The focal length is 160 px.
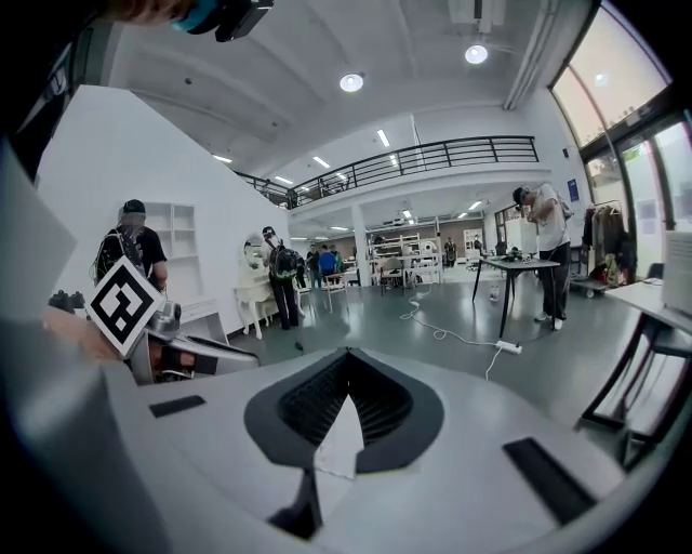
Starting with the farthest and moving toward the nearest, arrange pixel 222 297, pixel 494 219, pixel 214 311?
1. pixel 494 219
2. pixel 222 297
3. pixel 214 311

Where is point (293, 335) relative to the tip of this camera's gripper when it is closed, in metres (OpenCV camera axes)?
(-0.754, 0.843, 2.053)

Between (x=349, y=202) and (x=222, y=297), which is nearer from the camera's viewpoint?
(x=222, y=297)

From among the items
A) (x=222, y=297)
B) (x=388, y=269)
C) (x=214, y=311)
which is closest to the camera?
(x=214, y=311)

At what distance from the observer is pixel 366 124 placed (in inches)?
156.60

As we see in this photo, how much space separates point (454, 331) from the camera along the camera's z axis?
5.350 ft

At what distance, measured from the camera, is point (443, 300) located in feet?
8.864

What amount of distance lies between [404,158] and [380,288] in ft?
12.315

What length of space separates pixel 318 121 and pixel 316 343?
21.359 ft

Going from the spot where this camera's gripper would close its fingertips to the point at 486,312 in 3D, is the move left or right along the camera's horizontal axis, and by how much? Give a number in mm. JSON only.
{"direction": "right", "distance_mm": 1962}

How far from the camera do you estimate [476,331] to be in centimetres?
150.1

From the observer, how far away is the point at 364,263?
15.111ft

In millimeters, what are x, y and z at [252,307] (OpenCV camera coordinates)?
(-1335, 497, 2083)

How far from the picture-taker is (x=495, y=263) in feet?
4.870

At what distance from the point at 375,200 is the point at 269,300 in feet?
11.701

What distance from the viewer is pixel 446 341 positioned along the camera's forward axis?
150.0 cm

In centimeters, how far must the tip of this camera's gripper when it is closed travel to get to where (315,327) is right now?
245.5

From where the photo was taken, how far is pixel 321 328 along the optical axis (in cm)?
233.2

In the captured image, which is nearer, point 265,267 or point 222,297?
point 222,297

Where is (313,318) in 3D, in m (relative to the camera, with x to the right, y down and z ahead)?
(-0.605, 0.810, 2.773)

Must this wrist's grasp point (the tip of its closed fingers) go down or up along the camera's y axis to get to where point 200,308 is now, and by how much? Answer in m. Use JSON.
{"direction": "down", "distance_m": 0.327}

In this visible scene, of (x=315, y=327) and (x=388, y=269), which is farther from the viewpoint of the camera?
(x=388, y=269)

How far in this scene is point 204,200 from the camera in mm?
1725

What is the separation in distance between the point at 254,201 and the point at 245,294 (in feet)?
5.476

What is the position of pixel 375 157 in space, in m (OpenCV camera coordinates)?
(0.809, -3.304, 4.098)

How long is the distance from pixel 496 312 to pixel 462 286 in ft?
5.493

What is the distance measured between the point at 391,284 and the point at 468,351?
292.7 cm
